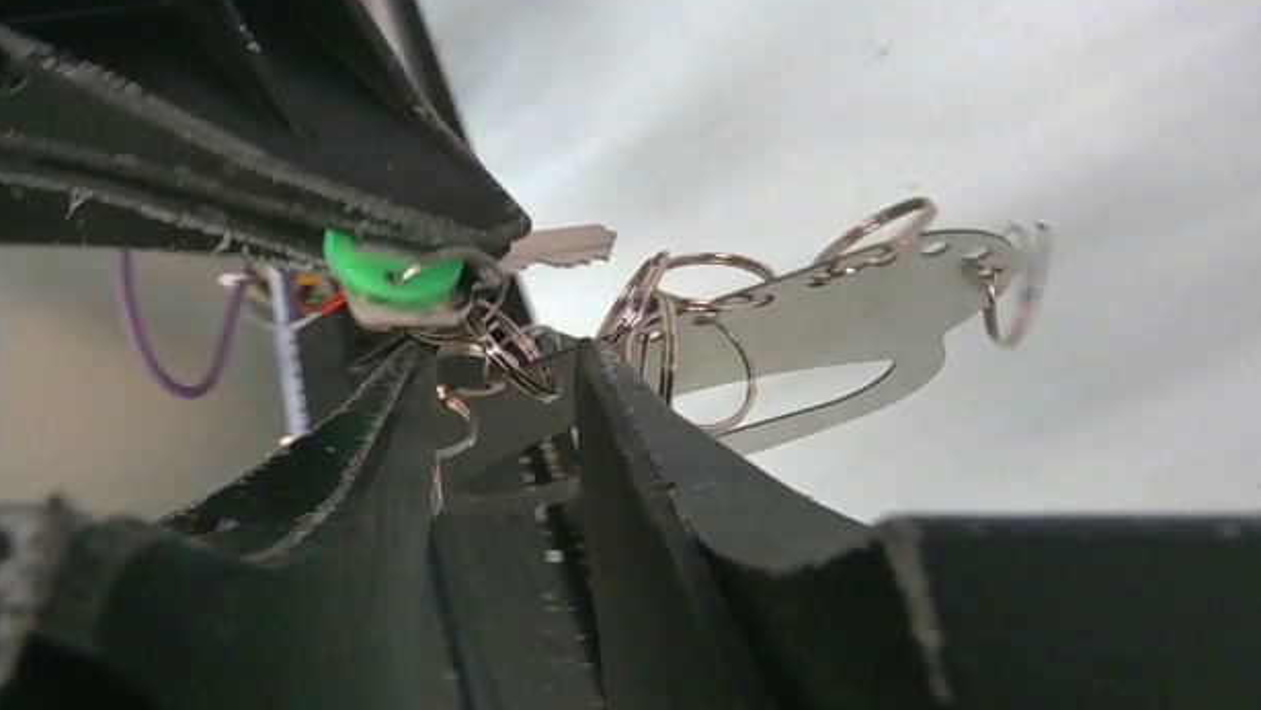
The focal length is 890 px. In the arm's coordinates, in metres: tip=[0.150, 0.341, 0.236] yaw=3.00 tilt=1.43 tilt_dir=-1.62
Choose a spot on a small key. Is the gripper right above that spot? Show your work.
Small key: pixel (558, 247)
Where the gripper would land: (506, 356)
Error right in the picture ≈ 0.013 m
Error up in the picture ≈ 0.016 m
Picture right, in the arm's axes = (cos(yaw), sin(yaw)) = (cos(3.00), sin(3.00)) = (-0.990, 0.141)
Picture up, in the arm's axes = (-sin(yaw), cos(yaw)) = (-0.141, -0.990)
Move = error right × picture right + error up × picture up = 0.013 × (-0.990, 0.141) + 0.016 × (-0.141, -0.990) = (-0.015, -0.014) m
Target = tip + move = (0.150, 0.341) + (-0.015, -0.014) = (0.135, 0.327) m
Distance to move = √((-0.015)² + (-0.014)²) = 0.021 m
Lined up (within 0.02 m)? 0.021 ≥ 0.02, so no
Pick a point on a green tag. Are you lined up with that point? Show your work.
Green tag: pixel (365, 271)
Where the gripper would land: (506, 356)
Error right in the picture ≈ -0.007 m
Error up in the picture ≈ 0.005 m
Picture right, in the arm's axes = (cos(yaw), sin(yaw)) = (cos(3.00), sin(3.00)) = (-0.990, 0.141)
Picture up, in the arm's axes = (-sin(yaw), cos(yaw)) = (-0.141, -0.990)
Move = error right × picture right + error up × picture up = -0.007 × (-0.990, 0.141) + 0.005 × (-0.141, -0.990) = (0.006, -0.006) m
Target = tip + move = (0.150, 0.341) + (0.006, -0.006) = (0.156, 0.335) m
Distance to move = √(0.006² + (-0.006)²) = 0.008 m
Lined up (within 0.02 m)? 0.008 < 0.02, so yes
